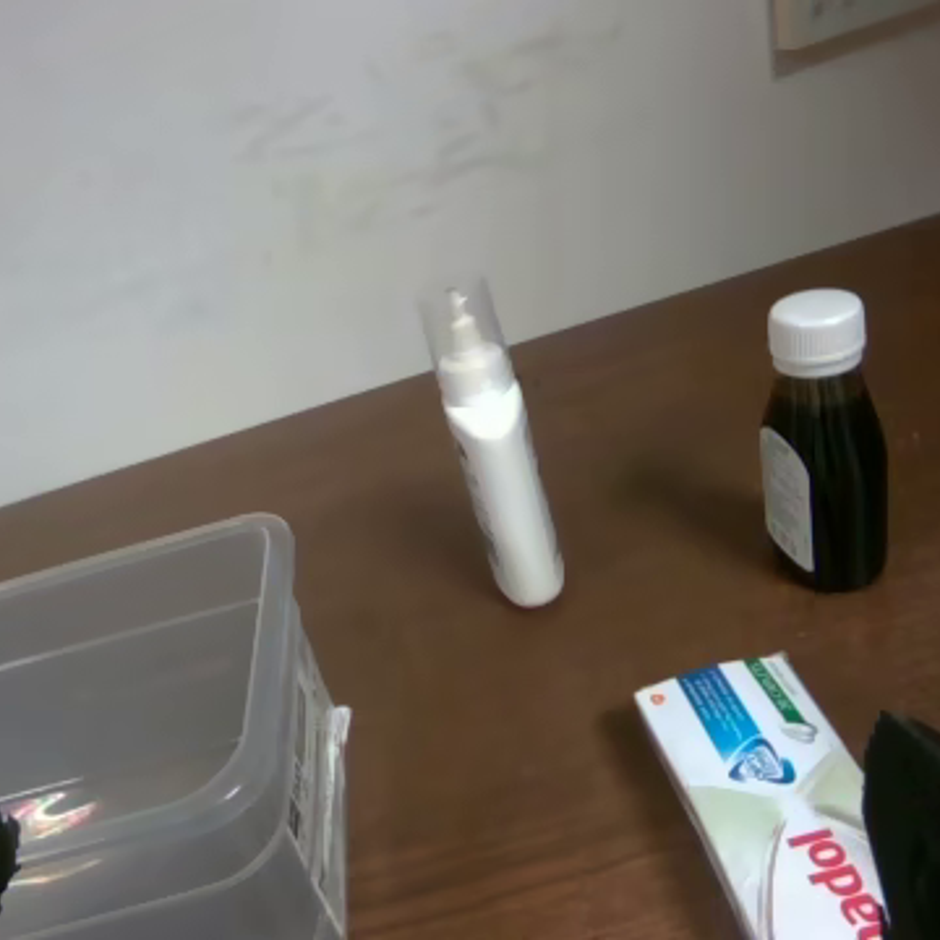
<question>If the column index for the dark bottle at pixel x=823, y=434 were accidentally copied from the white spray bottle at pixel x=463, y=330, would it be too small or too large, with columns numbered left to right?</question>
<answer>Too small.</answer>
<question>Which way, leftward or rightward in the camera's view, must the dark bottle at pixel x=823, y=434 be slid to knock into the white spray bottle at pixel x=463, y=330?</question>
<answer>Leftward.</answer>
